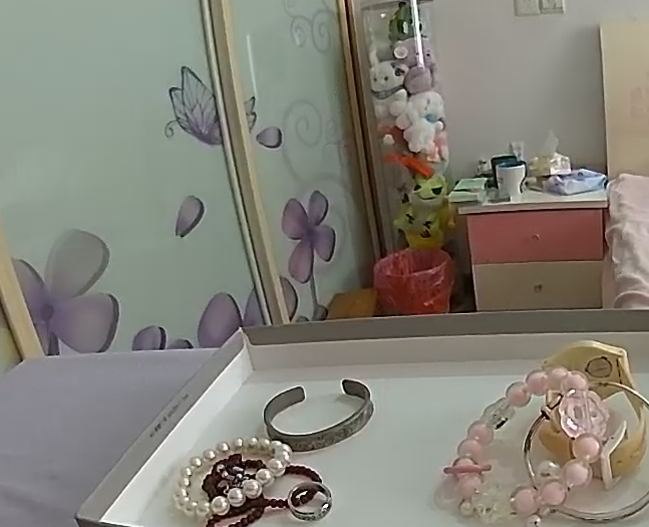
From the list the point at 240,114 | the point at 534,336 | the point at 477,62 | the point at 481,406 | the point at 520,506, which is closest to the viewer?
the point at 520,506

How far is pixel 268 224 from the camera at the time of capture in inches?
67.29

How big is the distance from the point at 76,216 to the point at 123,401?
0.740 metres

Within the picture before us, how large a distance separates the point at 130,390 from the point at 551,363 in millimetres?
333

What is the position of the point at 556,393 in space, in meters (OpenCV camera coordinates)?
(0.112, 0.062, 0.280)

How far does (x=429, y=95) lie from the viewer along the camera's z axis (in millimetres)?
2055

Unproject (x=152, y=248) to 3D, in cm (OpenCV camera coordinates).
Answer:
(-37.3, -4.5, 130.9)

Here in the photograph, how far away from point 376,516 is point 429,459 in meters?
0.048

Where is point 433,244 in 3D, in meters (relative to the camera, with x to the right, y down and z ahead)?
(0.382, -0.068, 2.172)

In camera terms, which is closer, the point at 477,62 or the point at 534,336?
the point at 534,336

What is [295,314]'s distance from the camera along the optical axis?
1821 millimetres

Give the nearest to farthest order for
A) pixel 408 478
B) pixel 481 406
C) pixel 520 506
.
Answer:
pixel 520 506 → pixel 408 478 → pixel 481 406

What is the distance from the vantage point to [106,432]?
1.402ft

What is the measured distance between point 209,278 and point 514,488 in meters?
1.282

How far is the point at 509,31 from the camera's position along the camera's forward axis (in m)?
2.045

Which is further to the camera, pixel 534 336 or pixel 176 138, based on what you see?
pixel 176 138

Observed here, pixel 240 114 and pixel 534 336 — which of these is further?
pixel 240 114

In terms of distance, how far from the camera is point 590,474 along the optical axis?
256mm

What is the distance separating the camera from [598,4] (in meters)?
1.887

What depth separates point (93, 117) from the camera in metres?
1.152

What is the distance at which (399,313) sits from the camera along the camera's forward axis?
6.479 ft

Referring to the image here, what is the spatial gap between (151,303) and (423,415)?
3.408 feet

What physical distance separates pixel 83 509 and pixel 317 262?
5.584 ft
